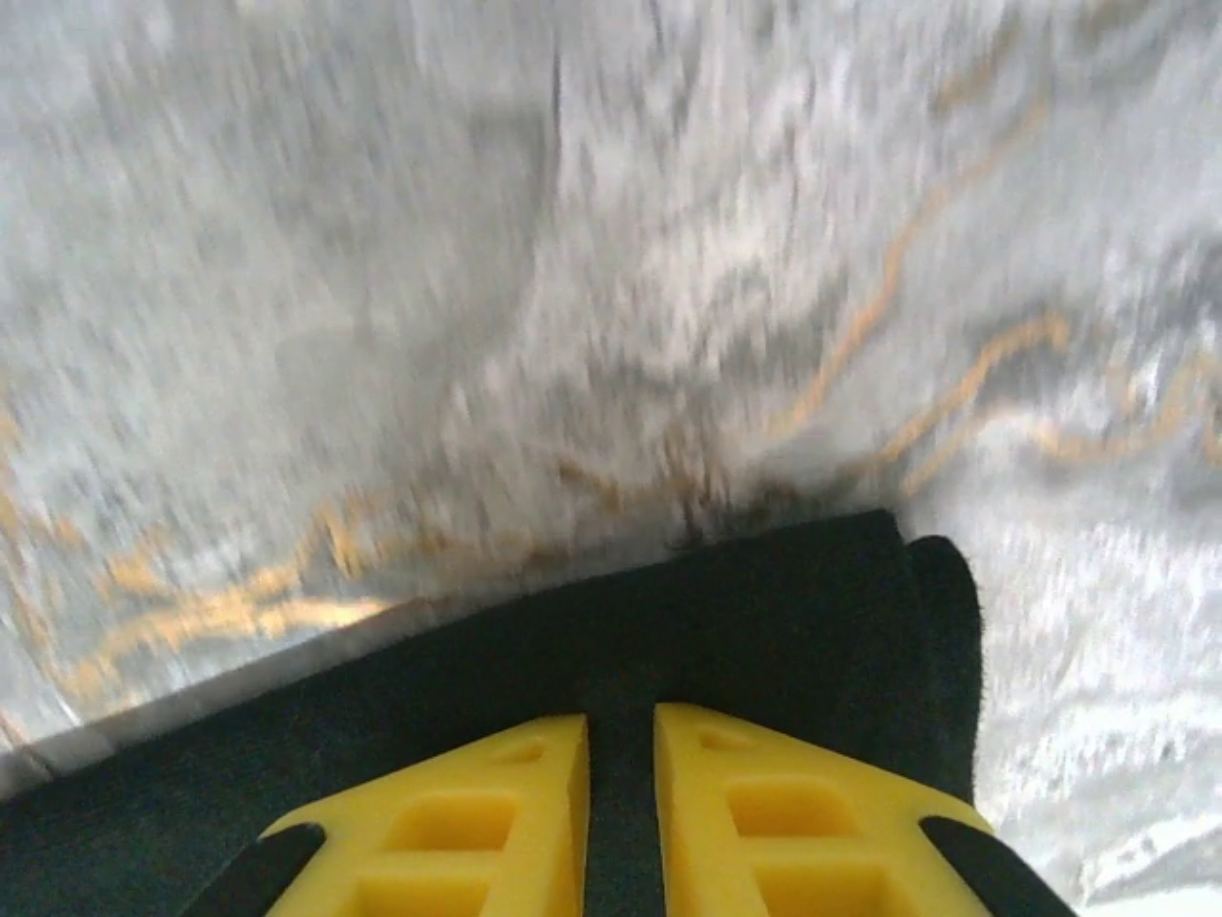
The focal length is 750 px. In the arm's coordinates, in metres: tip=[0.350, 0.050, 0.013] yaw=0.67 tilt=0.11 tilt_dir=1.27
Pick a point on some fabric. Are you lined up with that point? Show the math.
Fabric: pixel (829, 631)
Going straight down, the gripper lands at: (622, 741)
Offset right in the picture ≈ 0.024 m
Offset up in the picture ≈ 0.016 m
Picture right, in the arm's axes = (cos(yaw), sin(yaw)) = (cos(0.67), sin(0.67)) = (0.784, 0.621)
Picture up, in the arm's axes = (-sin(yaw), cos(yaw)) = (-0.621, 0.784)
Move = offset right * picture right + offset up * picture up = 0.024 * (0.784, 0.621) + 0.016 * (-0.621, 0.784) = (0.009, 0.027) m
Goal = tip + move = (0.350, 0.050) + (0.009, 0.027) = (0.359, 0.077) m
Distance to move = sqrt(0.009^2 + 0.027^2) = 0.028 m
Lined up (within 0.02 m)? 0.028 >= 0.02, so no
